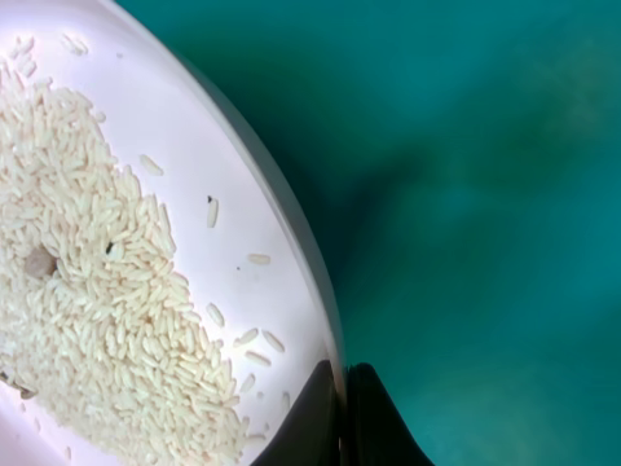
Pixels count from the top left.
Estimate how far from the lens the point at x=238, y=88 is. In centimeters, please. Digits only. 17.3
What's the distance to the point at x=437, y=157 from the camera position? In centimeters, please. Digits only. 14.4
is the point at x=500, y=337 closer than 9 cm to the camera No.
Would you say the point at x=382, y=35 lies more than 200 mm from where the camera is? No.
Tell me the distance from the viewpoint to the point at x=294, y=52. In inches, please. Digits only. 6.3
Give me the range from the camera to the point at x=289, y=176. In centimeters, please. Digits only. 17.0
